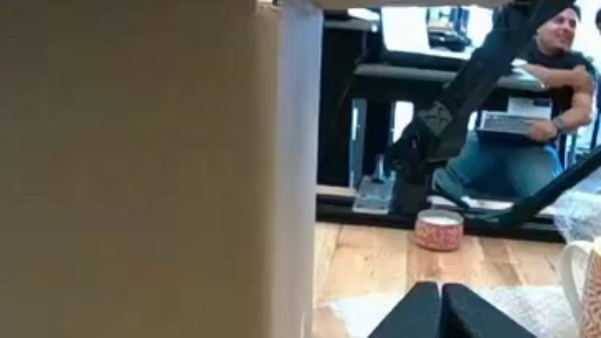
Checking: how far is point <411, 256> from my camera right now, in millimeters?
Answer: 628 millimeters
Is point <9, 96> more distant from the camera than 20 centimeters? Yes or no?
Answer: No
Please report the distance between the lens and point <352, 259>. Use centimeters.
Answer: 61.7 centimeters
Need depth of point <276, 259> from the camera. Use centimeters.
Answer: 16.9 centimeters
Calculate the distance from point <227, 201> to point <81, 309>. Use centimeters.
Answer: 5.5 centimeters
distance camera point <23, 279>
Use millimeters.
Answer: 167 millimeters
